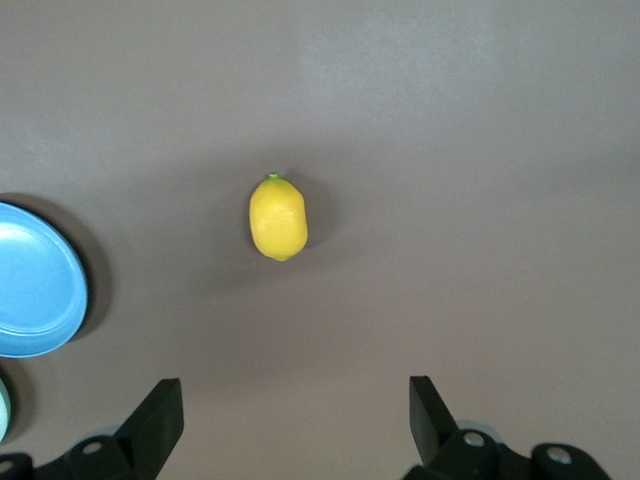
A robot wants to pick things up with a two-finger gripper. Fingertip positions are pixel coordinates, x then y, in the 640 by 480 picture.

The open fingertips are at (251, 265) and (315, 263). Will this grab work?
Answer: No

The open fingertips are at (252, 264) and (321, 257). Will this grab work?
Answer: No

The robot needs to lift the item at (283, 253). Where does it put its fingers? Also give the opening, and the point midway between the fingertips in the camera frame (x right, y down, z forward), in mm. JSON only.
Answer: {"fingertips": [[243, 220], [315, 211]], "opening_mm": 79, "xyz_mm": [-46, -28, 421]}

